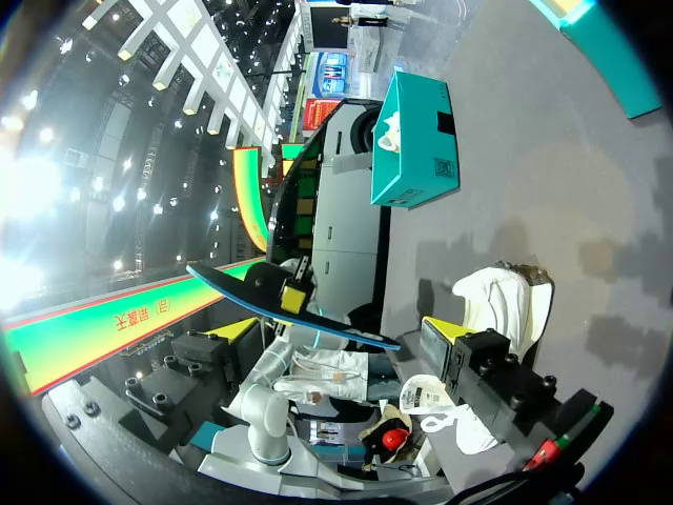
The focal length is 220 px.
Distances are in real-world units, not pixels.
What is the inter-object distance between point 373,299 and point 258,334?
9.138 feet

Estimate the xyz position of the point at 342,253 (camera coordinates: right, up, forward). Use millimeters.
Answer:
(41, -122, 2729)

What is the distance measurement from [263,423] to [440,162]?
753 mm

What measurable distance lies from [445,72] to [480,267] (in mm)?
511

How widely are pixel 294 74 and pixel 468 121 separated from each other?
848.2 centimetres

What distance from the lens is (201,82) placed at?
379.3cm

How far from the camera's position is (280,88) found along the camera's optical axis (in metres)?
6.283

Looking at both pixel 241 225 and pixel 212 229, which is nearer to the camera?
pixel 212 229

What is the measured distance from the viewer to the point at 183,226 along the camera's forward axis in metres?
4.692

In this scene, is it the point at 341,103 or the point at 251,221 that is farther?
the point at 251,221

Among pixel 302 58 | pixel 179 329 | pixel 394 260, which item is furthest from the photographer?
pixel 302 58

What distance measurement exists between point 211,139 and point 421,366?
6.926 meters

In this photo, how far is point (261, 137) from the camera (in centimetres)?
646.3

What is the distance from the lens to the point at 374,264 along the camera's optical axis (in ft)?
9.028

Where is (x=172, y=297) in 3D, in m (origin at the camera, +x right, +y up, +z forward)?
(-4.177, -1.364, 4.353)

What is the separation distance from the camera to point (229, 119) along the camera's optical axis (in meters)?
5.649

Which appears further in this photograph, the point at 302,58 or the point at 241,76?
the point at 302,58

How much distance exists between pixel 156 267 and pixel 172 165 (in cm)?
246.4

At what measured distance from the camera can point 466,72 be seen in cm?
32.3

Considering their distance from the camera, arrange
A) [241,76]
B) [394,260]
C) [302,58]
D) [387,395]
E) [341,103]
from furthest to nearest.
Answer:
1. [302,58]
2. [241,76]
3. [341,103]
4. [387,395]
5. [394,260]

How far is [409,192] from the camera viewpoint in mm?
537

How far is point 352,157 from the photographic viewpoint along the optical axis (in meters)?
0.846

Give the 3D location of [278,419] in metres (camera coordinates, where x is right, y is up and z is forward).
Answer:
(-0.160, -0.463, 0.434)
